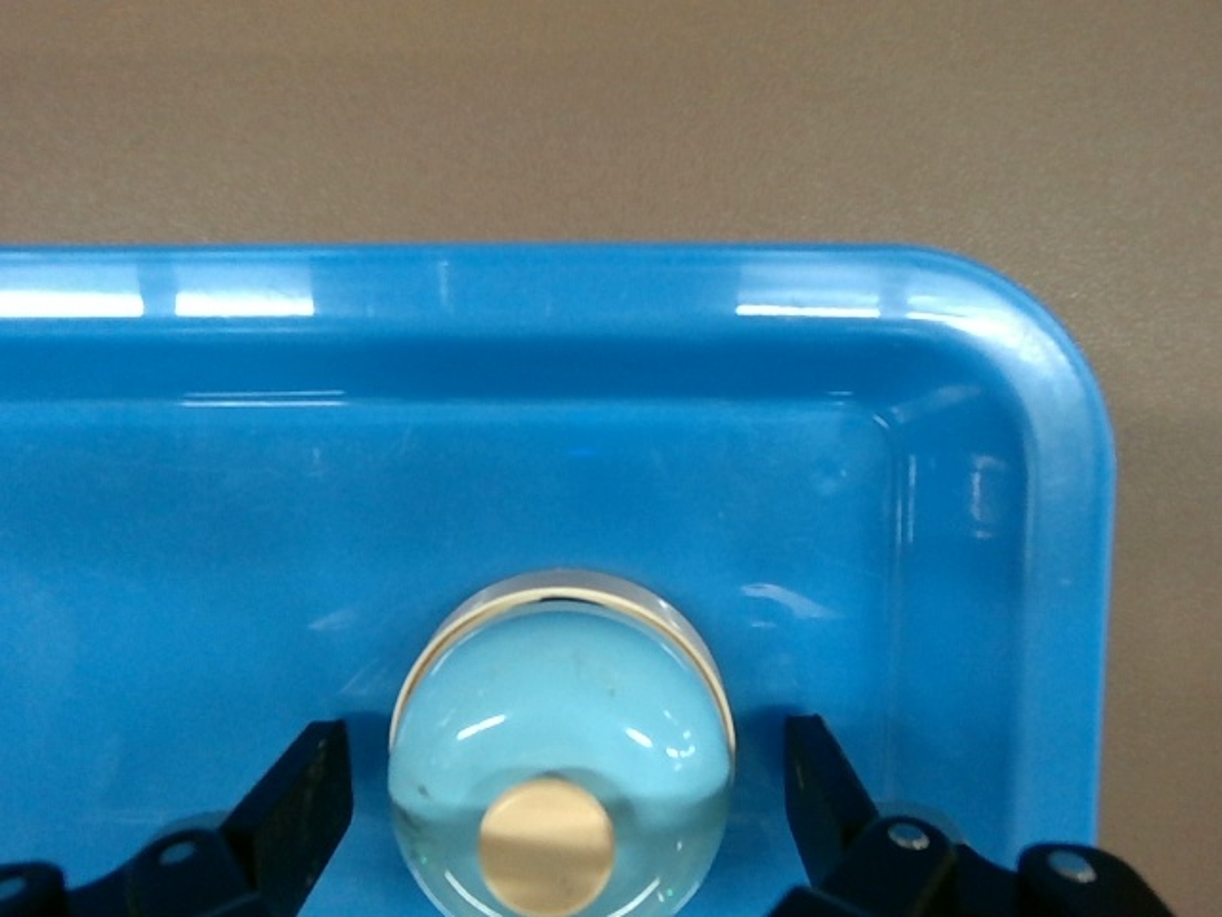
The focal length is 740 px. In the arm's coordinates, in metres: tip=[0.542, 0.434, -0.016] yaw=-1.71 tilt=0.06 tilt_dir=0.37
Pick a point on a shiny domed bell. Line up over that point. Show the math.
Shiny domed bell: pixel (564, 707)
Where the gripper would land: (566, 730)
Offset right in the picture ≈ 0.005 m
Offset up in the picture ≈ 0.025 m
Picture right, in the arm's axes = (cos(yaw), sin(yaw)) = (cos(-1.71), sin(-1.71)) = (-0.139, -0.990)
Picture up, in the arm's axes = (-sin(yaw), cos(yaw)) = (0.990, -0.139)
Move = offset right × picture right + offset up × picture up = 0.005 × (-0.139, -0.990) + 0.025 × (0.990, -0.139) = (0.024, -0.008) m
Goal = tip + move = (0.542, 0.434) + (0.024, -0.008) = (0.566, 0.426) m
Length of the move = √(0.024² + (-0.008)²) = 0.025 m
Already lined up (within 0.02 m)? 0.025 ≥ 0.02, so no
